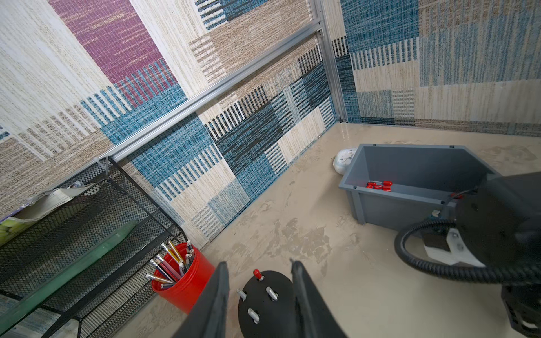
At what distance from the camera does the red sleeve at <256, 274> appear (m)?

~0.331 meters

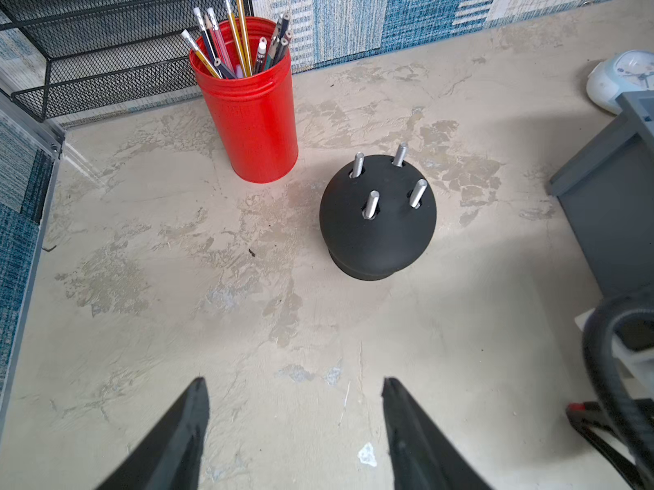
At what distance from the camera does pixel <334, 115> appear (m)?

~0.444 meters

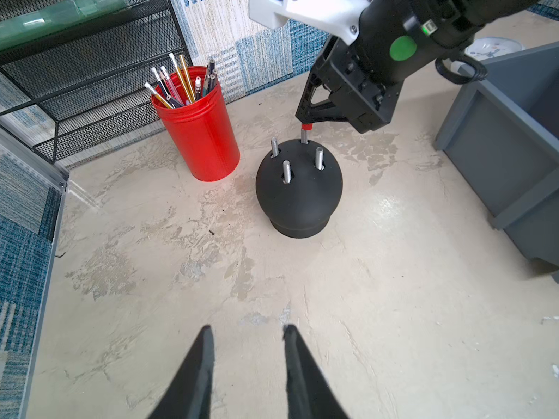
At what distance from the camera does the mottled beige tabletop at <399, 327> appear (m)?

~0.293 meters

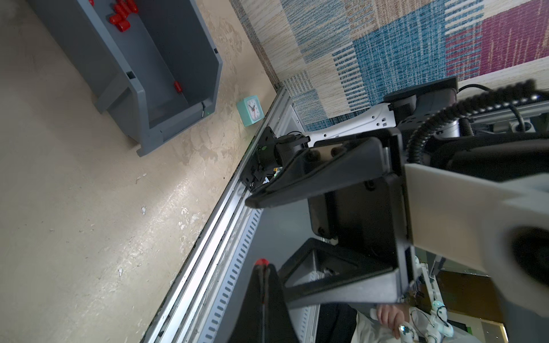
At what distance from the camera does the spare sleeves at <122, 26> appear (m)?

~0.295 meters

